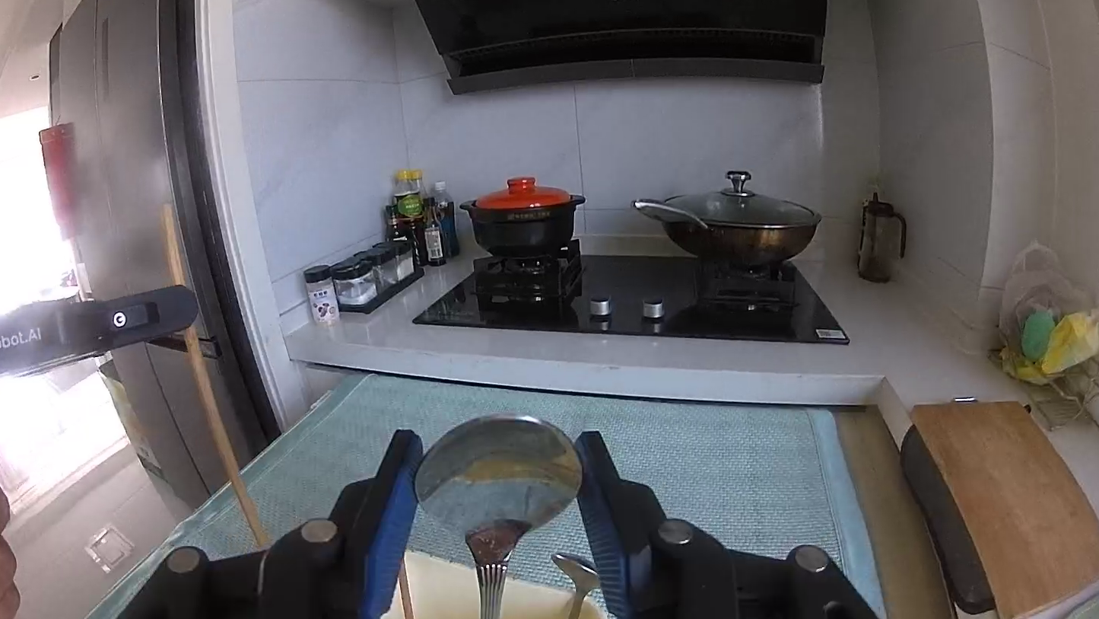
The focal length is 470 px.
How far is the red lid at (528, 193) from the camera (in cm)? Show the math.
Actual span ~ 15.3 cm
Edges: (492, 193), (568, 193)
Apparent span = 568 - 492 = 76 px
Distance = focal length * actual span / apparent span = 470 * 15.3 / 76 = 94.6 cm
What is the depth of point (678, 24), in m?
0.766
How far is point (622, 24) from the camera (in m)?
0.806
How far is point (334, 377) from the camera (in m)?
0.852
